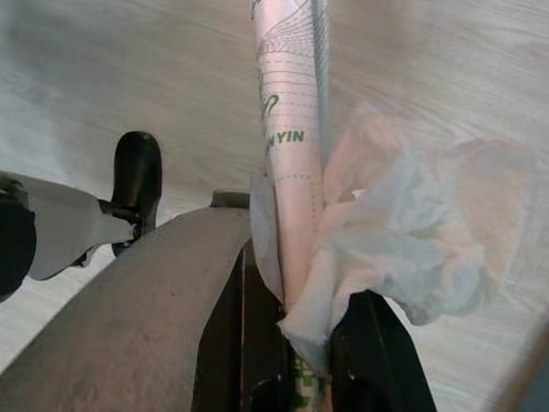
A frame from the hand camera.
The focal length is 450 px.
Depth-wise, the surface at (117, 30) or the crumpled tissue at (410, 237): which comes first?
crumpled tissue at (410, 237)
Can you tell me whether the surface at (271, 328) or the printed paper tube at (288, 88) is closer to the camera?
surface at (271, 328)
distance camera the surface at (190, 90)
(in m)
0.587
How much distance lies between the surface at (117, 30) and the printed paper tube at (288, 88), point to point? (in m)
0.572
At what distance from the camera does the surface at (351, 218) appear? (in m)
0.080
In three-dimensional space, how far apart are the surface at (190, 90) and the crumpled tissue at (410, 237)? (in m)
0.549
Checking: how far is the surface at (365, 313) from my camera right now? (in m)
0.074
